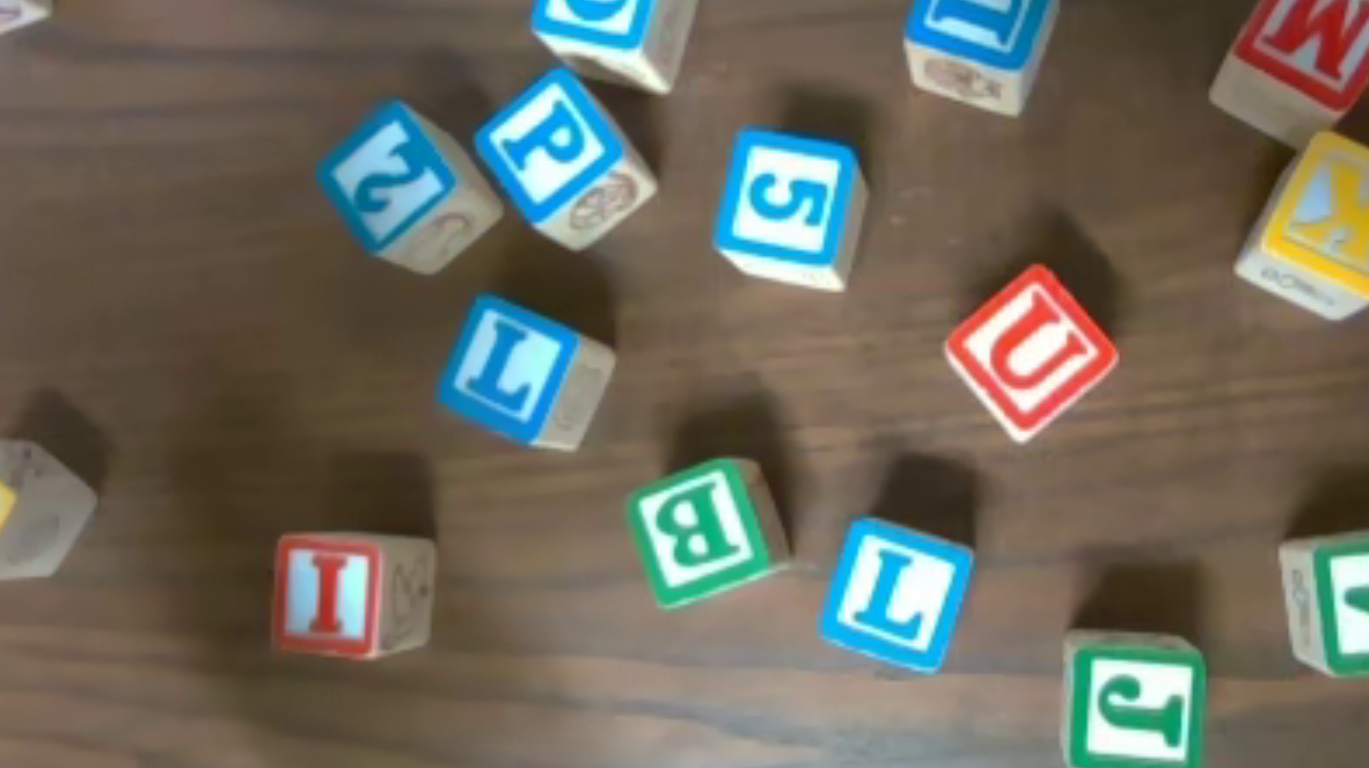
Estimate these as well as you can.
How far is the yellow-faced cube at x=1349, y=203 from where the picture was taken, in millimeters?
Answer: 256 mm
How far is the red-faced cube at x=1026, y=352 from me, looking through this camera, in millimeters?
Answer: 266 mm
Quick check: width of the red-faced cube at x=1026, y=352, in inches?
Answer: 1.3 in
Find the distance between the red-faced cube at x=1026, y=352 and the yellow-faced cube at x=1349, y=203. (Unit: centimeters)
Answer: 8.0 cm
